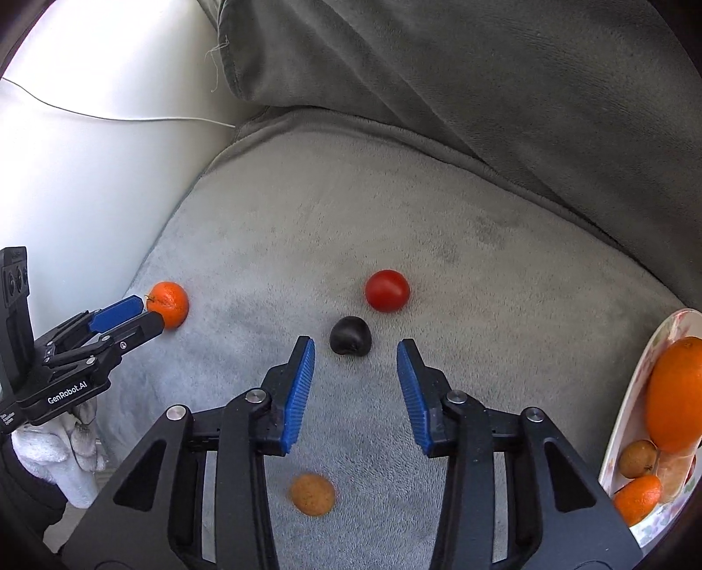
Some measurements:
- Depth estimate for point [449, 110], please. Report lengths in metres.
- 0.148 metres from the camera.
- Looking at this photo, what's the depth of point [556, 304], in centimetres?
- Roughly 13.1 centimetres from the viewpoint.
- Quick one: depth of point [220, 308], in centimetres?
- 19.1 centimetres from the camera.
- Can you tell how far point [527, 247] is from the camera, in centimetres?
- The depth is 14.9 centimetres.
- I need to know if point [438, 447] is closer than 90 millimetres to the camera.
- Yes
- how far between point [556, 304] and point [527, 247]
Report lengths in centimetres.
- Best guess: 4.2 centimetres.
